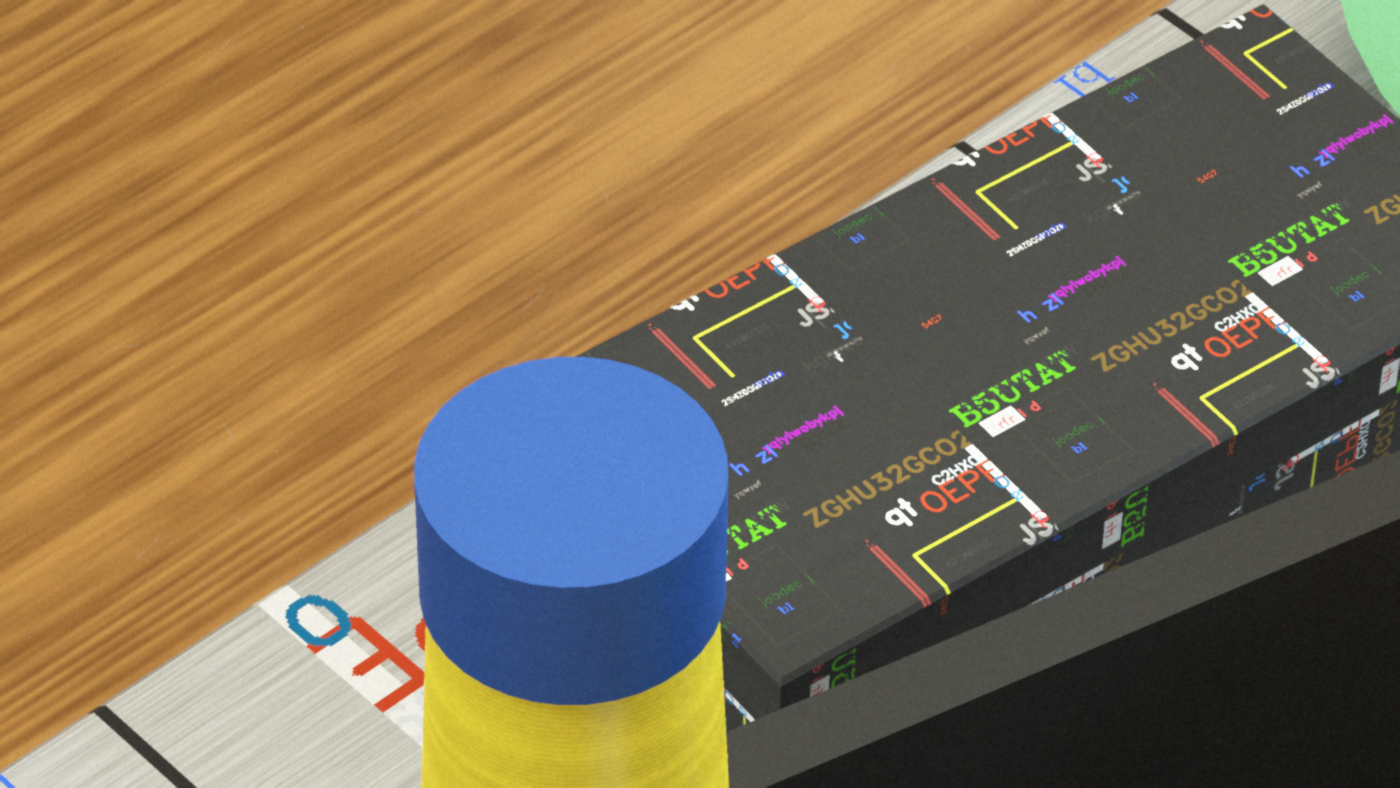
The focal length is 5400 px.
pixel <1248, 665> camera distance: 72.8 cm.
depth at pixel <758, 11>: 205.3 cm.
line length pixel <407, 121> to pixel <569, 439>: 149.9 cm.
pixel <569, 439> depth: 51.8 cm.
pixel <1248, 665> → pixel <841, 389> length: 8.5 cm.
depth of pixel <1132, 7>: 205.7 cm.
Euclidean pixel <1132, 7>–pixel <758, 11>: 14.2 cm.
